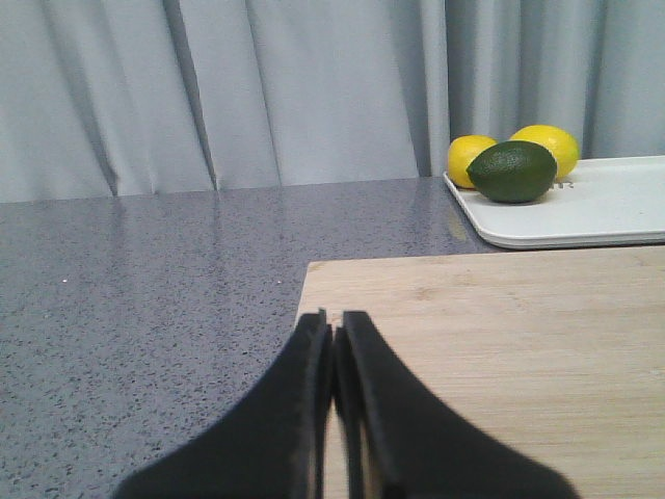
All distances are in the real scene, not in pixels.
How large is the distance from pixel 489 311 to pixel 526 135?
1.134 feet

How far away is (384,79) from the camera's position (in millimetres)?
625

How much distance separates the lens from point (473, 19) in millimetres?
604

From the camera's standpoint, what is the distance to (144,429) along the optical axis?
24.6cm

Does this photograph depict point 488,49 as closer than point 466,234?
No

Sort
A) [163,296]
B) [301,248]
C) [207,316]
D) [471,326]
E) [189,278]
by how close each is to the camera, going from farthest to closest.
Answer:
1. [301,248]
2. [189,278]
3. [163,296]
4. [207,316]
5. [471,326]

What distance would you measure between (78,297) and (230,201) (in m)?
0.250

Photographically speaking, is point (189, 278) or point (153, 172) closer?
point (189, 278)

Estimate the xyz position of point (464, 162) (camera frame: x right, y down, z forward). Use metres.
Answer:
(0.143, -0.071, 0.556)

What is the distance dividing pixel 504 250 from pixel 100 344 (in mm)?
306

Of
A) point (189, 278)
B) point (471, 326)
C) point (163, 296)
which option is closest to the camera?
point (471, 326)

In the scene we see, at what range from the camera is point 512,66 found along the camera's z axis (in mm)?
635

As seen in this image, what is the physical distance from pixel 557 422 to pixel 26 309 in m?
0.362

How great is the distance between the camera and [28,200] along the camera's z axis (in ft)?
2.213

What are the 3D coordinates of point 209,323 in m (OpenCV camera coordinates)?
(-0.081, 0.063, 0.338)

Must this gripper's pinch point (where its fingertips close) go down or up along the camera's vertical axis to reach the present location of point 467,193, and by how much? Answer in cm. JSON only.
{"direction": "up", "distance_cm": 7.1}

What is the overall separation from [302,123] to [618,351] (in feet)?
1.544

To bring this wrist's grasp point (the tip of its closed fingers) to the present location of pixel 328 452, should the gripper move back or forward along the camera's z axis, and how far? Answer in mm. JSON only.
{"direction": "forward", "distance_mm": 93}

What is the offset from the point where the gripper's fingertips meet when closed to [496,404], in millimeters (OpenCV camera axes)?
(70, 43, 105)

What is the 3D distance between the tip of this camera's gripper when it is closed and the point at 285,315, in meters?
0.226

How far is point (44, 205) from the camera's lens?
2.149 ft

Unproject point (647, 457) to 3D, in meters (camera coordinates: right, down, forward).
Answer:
(0.115, 0.084, 0.189)

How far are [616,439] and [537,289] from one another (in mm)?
129

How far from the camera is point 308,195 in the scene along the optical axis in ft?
2.011

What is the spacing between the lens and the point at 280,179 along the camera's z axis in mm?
668

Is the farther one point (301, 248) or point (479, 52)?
point (479, 52)

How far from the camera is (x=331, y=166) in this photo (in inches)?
26.05
